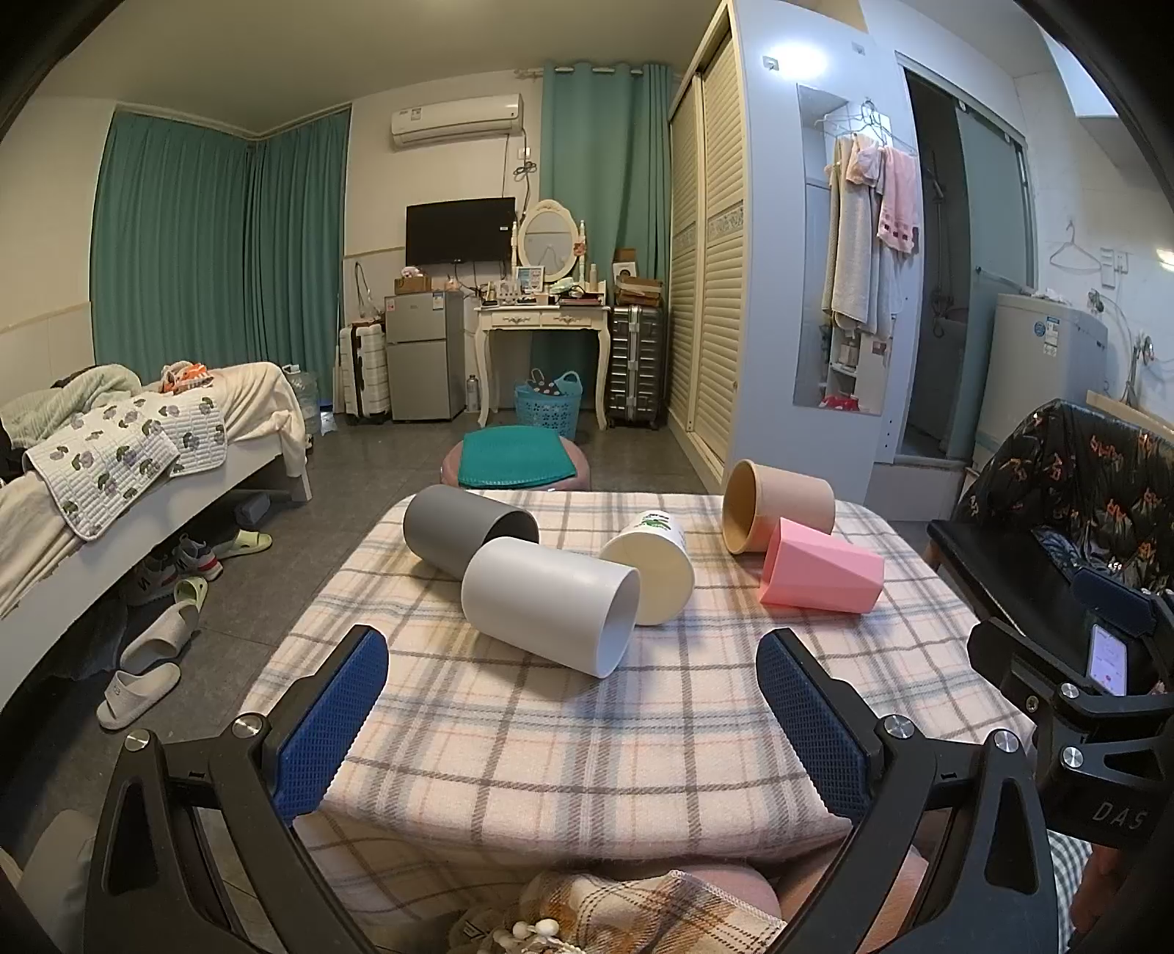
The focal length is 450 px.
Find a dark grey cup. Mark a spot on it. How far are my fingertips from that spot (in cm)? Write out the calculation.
Where the fingertips would meet: pixel (569, 621), depth ≈ 13.1 cm
Dark grey cup: pixel (459, 529), depth ≈ 33.2 cm
Ahead = object depth − fingertip depth = 33.2 − 13.1 = 20.1 cm
Right of the fingertips ≈ -8.3 cm
Down from the fingertips ≈ -1.5 cm
Total distance = √(ahead² + right² + down²) = √(20.1² + (-8.3)² + (-1.5)²) = 21.8 cm
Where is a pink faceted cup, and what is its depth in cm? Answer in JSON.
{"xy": [819, 577], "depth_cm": 30.1}
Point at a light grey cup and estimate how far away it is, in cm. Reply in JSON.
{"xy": [547, 602], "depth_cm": 25.6}
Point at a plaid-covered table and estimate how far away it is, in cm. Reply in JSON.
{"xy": [587, 734], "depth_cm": 23.2}
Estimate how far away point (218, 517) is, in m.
1.382
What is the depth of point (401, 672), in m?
0.270
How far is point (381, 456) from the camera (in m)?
2.175
